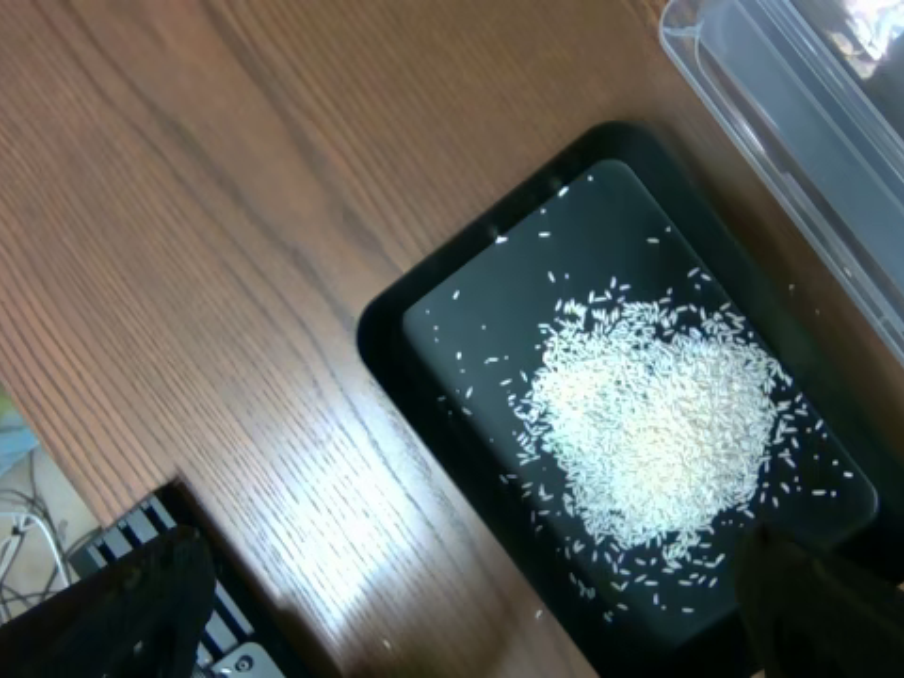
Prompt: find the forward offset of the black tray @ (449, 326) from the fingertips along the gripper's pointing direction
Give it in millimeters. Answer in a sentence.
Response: The gripper's remaining advance to be level with the black tray @ (449, 326) is 253 mm.

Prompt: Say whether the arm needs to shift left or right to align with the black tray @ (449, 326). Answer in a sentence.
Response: The side of the gripper that the black tray @ (449, 326) is on is the left.

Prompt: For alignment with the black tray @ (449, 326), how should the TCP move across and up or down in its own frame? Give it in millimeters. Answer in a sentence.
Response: Aligning the claw with the black tray @ (449, 326) in the gripper's frame takes 11 mm left and 78 mm down.

